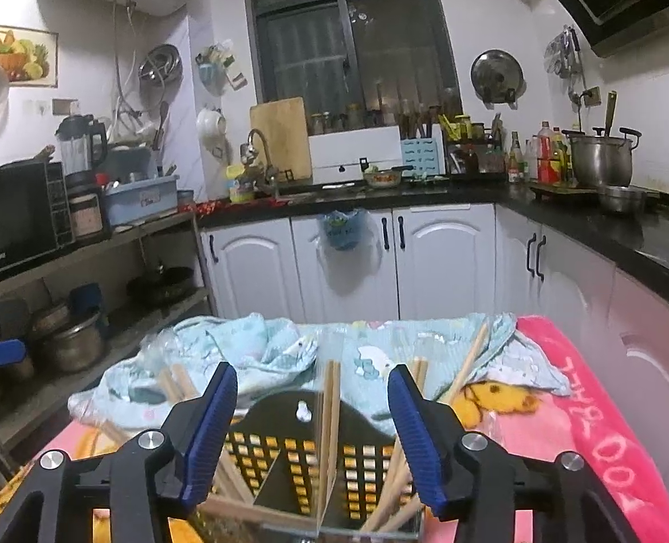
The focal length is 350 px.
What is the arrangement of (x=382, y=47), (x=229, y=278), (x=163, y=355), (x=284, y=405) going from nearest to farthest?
(x=284, y=405) < (x=163, y=355) < (x=229, y=278) < (x=382, y=47)

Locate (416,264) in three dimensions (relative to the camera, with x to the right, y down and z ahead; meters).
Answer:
(0.325, -0.029, 1.377)

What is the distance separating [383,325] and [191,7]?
201.4 cm

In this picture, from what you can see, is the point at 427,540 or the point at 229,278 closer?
the point at 427,540

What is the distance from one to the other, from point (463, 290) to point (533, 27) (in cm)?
157.4

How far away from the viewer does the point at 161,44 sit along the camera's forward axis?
148.0 centimetres

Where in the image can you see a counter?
(660, 236)

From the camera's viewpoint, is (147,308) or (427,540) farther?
(147,308)

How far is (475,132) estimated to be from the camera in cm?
159.0

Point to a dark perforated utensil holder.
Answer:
(316, 488)

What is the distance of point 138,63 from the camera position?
1.421 m

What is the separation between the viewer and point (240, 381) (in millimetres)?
457

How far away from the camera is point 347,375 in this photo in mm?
464

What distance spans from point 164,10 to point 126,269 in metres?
1.437

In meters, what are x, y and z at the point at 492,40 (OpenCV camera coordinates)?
(0.878, -1.263, 1.469)

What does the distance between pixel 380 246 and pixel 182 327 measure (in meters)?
0.881

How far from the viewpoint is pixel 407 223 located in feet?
4.380

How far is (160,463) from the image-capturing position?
0.219 ft

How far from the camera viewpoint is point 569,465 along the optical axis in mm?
62
